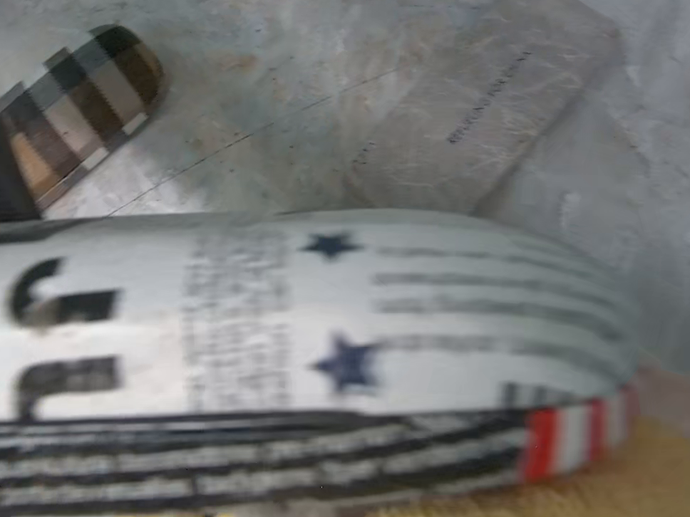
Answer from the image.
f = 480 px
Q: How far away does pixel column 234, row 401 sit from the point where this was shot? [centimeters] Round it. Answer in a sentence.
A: The photo places pixel column 234, row 401 at a depth of 6 cm.
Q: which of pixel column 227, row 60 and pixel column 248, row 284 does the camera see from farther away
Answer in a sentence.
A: Measured from the camera, the farther of pixel column 227, row 60 and pixel column 248, row 284 is pixel column 227, row 60.
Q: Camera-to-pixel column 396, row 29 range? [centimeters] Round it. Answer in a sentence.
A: From the lens, pixel column 396, row 29 is about 33 cm away.
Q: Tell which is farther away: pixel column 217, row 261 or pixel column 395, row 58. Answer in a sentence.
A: Given pixel column 217, row 261 and pixel column 395, row 58, the farther one from the lens is pixel column 395, row 58.
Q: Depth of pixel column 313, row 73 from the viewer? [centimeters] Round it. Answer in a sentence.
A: From where the picture was taken, pixel column 313, row 73 is about 32 cm away.
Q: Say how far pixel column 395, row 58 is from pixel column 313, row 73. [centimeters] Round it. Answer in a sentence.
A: Pixel column 313, row 73 lies at a distance from pixel column 395, row 58 of about 5 cm.
